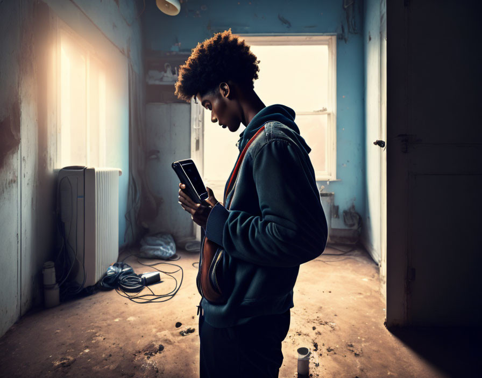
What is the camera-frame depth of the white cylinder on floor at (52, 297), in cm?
207.2
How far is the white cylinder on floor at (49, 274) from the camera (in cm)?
205.3
